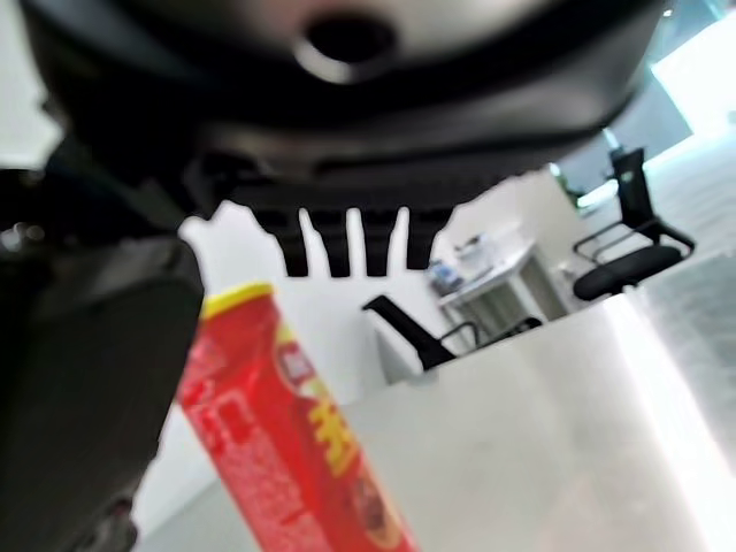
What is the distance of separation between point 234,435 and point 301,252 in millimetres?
85

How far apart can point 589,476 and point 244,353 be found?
9.60 inches

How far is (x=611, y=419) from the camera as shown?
27.7 centimetres

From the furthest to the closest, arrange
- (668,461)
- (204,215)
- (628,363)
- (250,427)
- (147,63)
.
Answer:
(628,363), (668,461), (250,427), (204,215), (147,63)

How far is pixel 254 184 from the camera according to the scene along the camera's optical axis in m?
0.070

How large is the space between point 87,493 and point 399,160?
8.6 cm

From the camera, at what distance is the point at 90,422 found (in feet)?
0.202

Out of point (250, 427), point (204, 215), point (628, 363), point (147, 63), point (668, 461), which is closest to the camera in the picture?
point (147, 63)

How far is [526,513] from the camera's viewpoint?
246mm

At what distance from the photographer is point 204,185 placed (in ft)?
0.216

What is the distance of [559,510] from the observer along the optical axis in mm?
228

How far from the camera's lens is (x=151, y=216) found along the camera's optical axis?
0.222 feet

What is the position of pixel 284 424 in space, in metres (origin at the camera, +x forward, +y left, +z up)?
(0.148, 0.035, -0.058)

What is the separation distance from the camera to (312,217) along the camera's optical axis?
0.108 m

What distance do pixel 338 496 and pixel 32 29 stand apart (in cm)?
16.2

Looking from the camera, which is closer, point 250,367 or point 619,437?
point 250,367

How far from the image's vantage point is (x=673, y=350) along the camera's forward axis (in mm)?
306

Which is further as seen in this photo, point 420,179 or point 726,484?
point 726,484

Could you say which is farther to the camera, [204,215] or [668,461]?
[668,461]

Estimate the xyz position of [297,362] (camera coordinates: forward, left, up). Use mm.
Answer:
(164, 33, -35)

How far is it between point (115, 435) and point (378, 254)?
0.306ft

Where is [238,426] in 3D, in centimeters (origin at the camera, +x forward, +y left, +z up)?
(14.7, 5.4, -5.8)

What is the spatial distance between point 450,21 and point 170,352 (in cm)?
7.3
